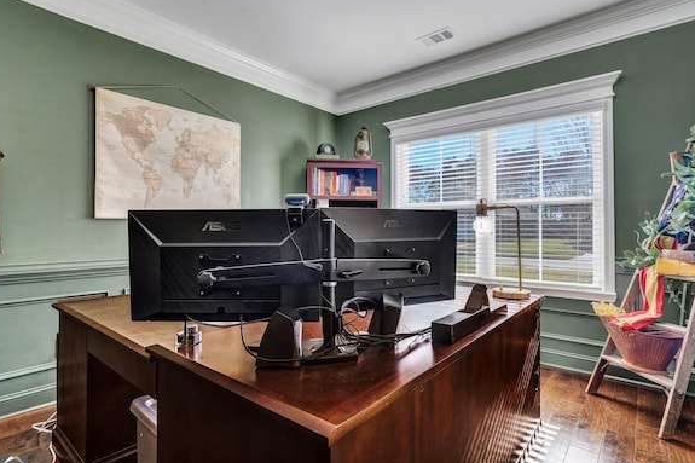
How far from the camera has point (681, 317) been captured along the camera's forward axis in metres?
2.45

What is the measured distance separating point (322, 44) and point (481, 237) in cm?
228

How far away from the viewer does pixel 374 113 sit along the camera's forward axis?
4.23 metres

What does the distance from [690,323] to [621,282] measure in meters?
0.75

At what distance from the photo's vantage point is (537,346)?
1.92 meters

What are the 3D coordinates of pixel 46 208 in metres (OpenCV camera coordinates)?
(-1.96, -0.15, 2.32)

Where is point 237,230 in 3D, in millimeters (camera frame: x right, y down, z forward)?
(-325, -4, 1070)

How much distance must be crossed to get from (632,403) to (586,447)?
2.51 ft

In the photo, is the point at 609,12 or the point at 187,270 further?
the point at 609,12

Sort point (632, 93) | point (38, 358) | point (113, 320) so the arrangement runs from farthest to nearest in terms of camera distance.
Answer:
point (632, 93)
point (38, 358)
point (113, 320)

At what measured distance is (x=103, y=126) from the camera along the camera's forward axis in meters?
2.54

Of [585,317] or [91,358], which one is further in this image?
[585,317]

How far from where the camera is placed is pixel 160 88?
9.44ft

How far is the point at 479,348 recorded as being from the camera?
1.24m

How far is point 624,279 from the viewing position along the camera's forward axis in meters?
2.79

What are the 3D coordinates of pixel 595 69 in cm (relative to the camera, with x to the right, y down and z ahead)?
(193, -127, 290)

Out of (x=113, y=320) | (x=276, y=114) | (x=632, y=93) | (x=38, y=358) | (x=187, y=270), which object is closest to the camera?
(x=187, y=270)

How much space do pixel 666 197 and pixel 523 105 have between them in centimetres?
129

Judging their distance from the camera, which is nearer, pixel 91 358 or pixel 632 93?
pixel 91 358

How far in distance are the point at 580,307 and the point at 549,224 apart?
0.70 meters

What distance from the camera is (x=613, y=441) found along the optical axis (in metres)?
2.03

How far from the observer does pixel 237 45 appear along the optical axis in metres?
3.20

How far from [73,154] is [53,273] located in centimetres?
81
